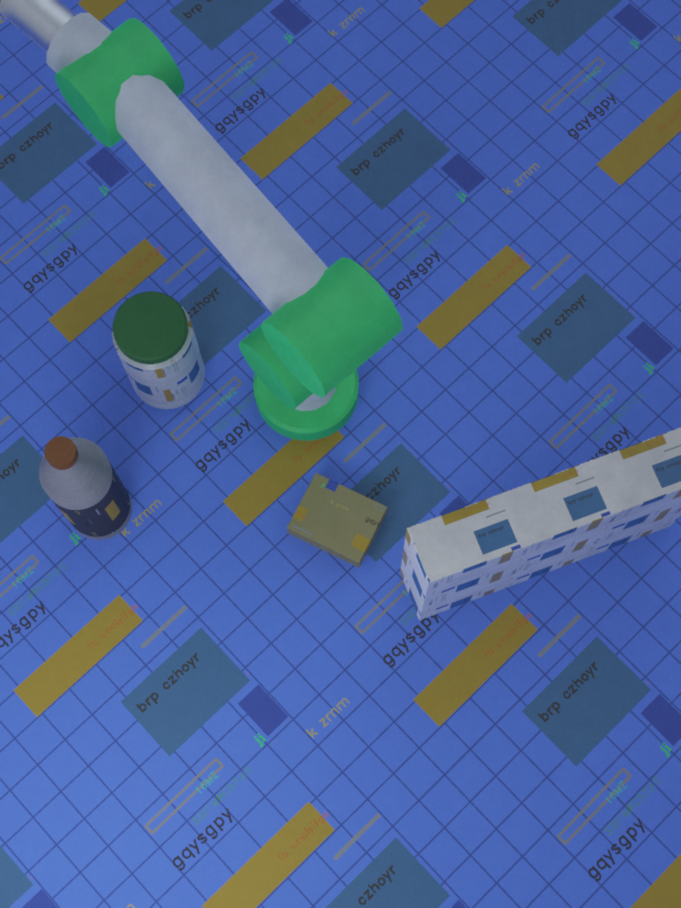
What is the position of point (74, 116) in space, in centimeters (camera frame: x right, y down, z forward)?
(-32.1, -40.8, 164.9)

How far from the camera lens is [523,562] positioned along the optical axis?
1362mm

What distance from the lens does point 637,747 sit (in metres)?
1.425

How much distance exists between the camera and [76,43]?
4.465 feet

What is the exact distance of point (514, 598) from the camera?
4.829ft

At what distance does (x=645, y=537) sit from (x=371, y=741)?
1.224 ft

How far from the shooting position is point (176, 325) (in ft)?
4.607

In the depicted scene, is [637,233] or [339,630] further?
[637,233]

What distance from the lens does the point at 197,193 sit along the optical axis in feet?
4.259

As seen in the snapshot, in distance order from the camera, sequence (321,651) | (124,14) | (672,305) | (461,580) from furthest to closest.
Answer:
1. (124,14)
2. (672,305)
3. (321,651)
4. (461,580)

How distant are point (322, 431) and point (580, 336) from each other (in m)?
0.320

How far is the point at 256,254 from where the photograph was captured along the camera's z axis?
1.264 m

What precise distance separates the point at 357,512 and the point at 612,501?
0.982 ft

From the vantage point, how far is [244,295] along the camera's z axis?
157.8cm

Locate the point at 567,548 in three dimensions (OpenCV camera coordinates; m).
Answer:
(0.230, 0.096, 1.380)

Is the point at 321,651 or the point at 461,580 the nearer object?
the point at 461,580

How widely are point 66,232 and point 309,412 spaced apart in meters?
0.374
